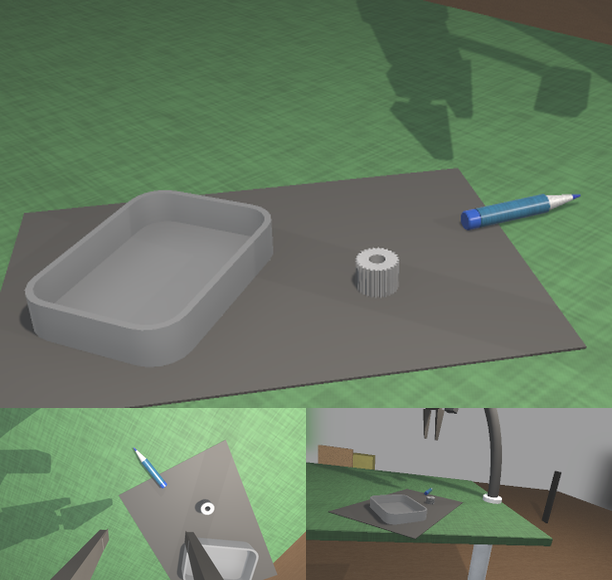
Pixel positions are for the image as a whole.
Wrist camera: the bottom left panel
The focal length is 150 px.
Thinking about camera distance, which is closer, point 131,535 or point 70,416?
point 70,416

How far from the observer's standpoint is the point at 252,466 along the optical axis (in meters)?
0.346

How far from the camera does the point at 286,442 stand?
328 mm

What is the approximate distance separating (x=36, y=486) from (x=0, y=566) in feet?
0.991

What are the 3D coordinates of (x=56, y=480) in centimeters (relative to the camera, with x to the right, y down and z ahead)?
(-23.7, -3.5, 37.4)

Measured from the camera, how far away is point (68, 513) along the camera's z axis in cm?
40.0

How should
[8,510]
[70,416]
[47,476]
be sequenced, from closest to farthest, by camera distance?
[70,416]
[47,476]
[8,510]

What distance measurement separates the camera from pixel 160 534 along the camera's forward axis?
0.404 m

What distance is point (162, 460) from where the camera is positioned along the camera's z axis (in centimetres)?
35.0

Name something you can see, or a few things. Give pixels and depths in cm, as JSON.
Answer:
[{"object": "gear", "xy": [208, 509], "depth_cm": 36.2}, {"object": "marker", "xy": [151, 469], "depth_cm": 33.9}, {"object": "tray", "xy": [226, 559], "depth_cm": 41.3}]

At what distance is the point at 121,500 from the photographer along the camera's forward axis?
383 mm

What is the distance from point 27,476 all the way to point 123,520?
0.259 meters

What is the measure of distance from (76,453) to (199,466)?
28.6 centimetres

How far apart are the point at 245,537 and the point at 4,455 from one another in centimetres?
62.9

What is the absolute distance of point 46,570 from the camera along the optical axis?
0.457 m

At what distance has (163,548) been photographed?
416mm

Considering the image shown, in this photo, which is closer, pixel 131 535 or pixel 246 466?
pixel 246 466

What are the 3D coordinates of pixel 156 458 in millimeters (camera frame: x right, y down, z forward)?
(8, -83, 349)
